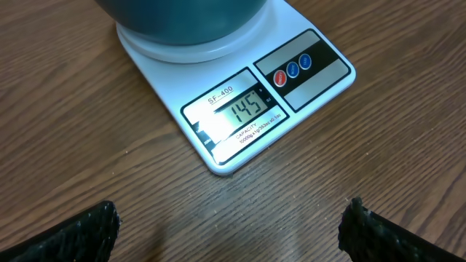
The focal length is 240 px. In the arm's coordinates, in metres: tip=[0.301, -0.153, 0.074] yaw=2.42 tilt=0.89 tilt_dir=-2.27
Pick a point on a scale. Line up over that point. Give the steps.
Scale: at (242, 84)
Where the gripper would land: (235, 226)
Error right in the image ~ 0.005 m
Error up in the image ~ 0.105 m
Image right, in the arm's axes = (cos(yaw), sin(yaw)) = (cos(2.42), sin(2.42)) = (-0.751, 0.661)
Image up, in the arm's axes = (-sin(yaw), cos(yaw)) = (-0.661, -0.751)
Move = error right * image right + error up * image up = 0.005 * (-0.751, 0.661) + 0.105 * (-0.661, -0.751) = (-0.073, -0.076) m
Target = tip + move = (0.301, -0.153) + (-0.073, -0.076) = (0.228, -0.229) m
Length of the move = sqrt((-0.073)**2 + (-0.076)**2) = 0.105 m
Already lined up (within 0.02 m)? 0.105 >= 0.02, so no
